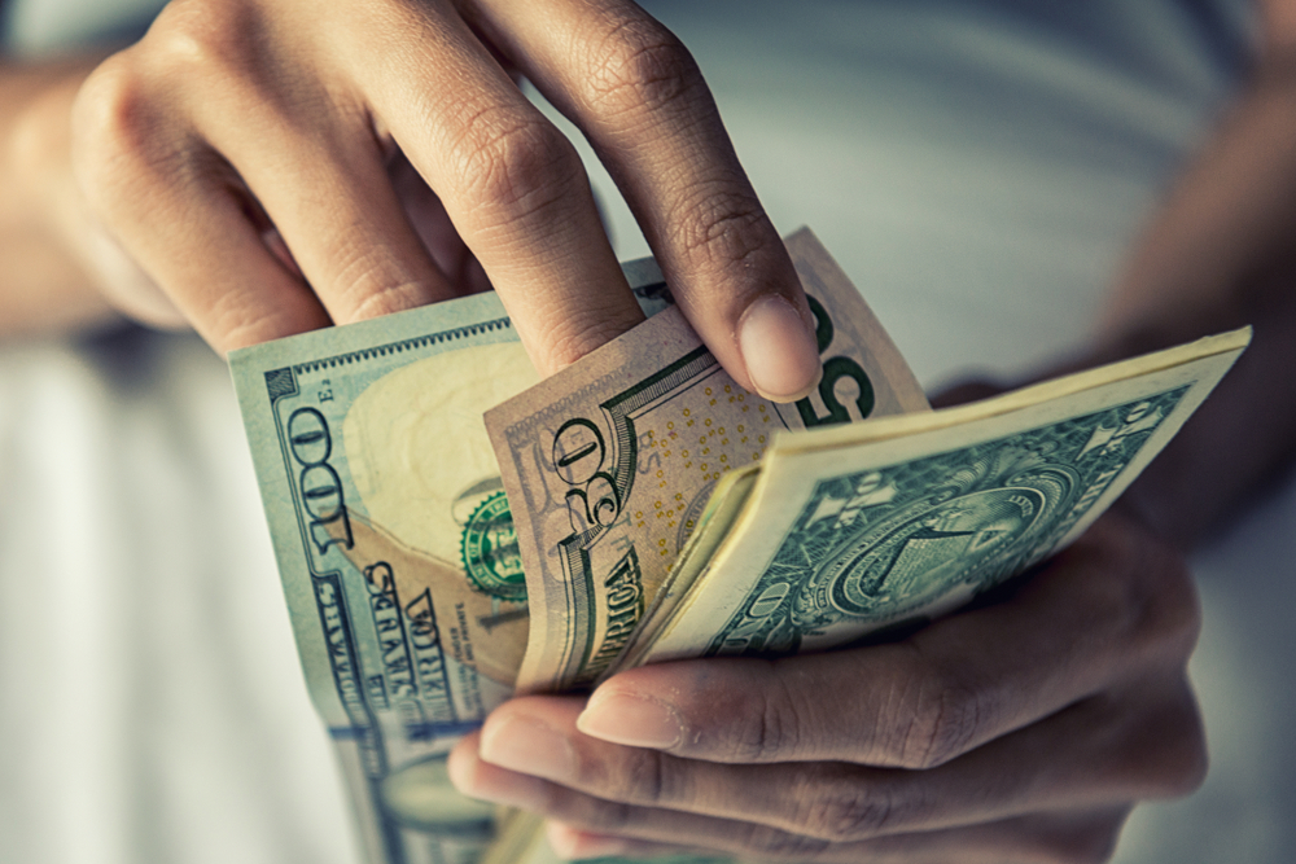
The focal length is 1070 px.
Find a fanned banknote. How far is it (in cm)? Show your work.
Position in the image: (918, 509)
Edges: (612, 670), (1249, 333)
Apparent size = sqrt((1249 - 612)**2 + (670 - 333)**2) = 721 px
True size ~ 9.6 cm
Distance from the camera = focal length * true size / apparent size = 1070 * 9.6 / 721 = 14.2 cm
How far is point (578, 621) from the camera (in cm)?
15.0
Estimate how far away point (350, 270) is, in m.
0.156
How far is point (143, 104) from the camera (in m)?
0.165
